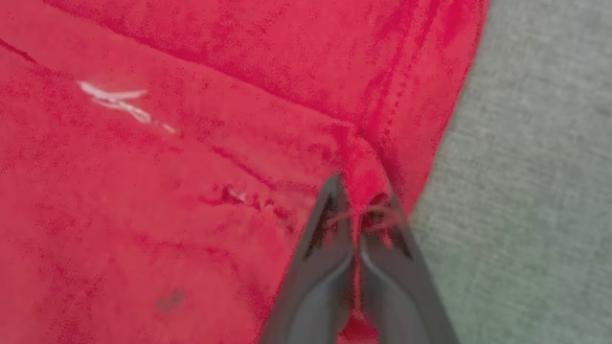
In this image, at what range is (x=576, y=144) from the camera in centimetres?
10.5

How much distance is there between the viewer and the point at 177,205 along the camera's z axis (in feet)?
0.377

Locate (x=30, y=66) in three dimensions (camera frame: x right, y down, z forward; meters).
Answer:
(-0.071, -0.027, 0.126)

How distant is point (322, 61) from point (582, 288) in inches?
3.18

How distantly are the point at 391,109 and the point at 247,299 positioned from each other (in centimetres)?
5.5

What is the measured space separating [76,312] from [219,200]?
0.043 metres

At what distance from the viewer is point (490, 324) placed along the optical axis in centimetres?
10.3

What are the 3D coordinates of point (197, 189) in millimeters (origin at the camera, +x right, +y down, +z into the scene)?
(-25, 4, 114)

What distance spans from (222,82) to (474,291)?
7.7cm

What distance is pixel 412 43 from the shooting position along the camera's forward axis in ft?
0.365

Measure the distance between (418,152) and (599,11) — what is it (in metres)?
0.059

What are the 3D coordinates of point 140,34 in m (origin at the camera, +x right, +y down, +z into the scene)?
(-0.043, -0.036, 0.125)

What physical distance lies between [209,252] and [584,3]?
0.111m

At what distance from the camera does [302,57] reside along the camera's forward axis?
117 millimetres

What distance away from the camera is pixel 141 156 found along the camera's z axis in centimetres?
11.8

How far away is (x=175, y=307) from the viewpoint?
11.2 centimetres

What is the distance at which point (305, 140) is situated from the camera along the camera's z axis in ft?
0.364

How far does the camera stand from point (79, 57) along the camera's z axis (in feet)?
0.407
